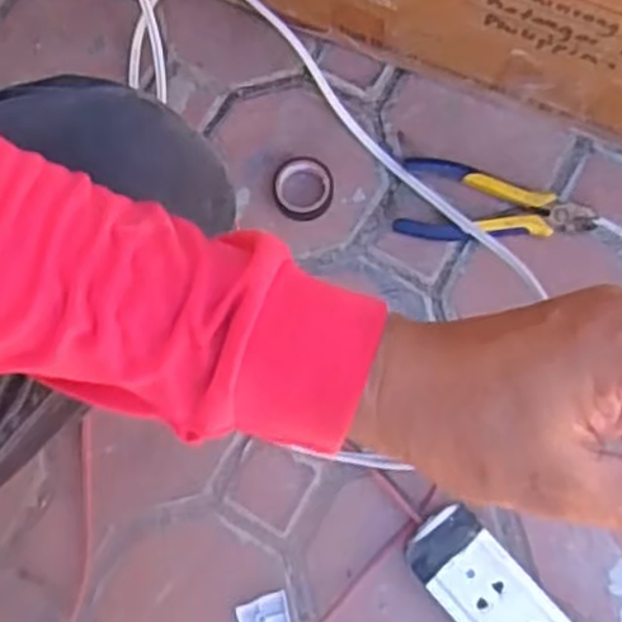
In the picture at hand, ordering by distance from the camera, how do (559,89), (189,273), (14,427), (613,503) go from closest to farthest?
(613,503), (189,273), (14,427), (559,89)

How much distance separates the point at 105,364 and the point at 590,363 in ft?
0.538

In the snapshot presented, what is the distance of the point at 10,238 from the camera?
0.992ft

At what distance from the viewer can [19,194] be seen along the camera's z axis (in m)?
0.310

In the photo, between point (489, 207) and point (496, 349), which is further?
point (489, 207)

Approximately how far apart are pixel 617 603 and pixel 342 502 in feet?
0.684

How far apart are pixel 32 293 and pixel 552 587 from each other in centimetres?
51.0

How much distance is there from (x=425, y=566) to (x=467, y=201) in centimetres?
27.9

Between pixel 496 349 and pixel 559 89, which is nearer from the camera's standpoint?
pixel 496 349

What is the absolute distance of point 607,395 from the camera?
264 millimetres

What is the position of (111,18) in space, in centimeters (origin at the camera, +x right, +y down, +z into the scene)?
(-18.2, -26.5, 75.8)

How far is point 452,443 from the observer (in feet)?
0.921

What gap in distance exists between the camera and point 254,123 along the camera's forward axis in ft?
2.395

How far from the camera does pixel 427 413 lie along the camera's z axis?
0.283 metres

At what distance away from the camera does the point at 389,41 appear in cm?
69.7

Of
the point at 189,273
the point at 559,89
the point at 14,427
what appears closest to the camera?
the point at 189,273

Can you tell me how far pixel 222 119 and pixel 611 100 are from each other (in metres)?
0.313

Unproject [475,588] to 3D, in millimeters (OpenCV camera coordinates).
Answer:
(115, 193, 652)

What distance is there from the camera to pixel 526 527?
0.691 meters

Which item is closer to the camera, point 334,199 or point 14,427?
point 14,427

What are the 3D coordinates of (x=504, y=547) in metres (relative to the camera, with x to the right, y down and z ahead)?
(0.140, 0.169, 0.667)

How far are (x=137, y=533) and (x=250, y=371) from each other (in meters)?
0.429

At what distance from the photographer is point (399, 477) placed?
2.202 ft
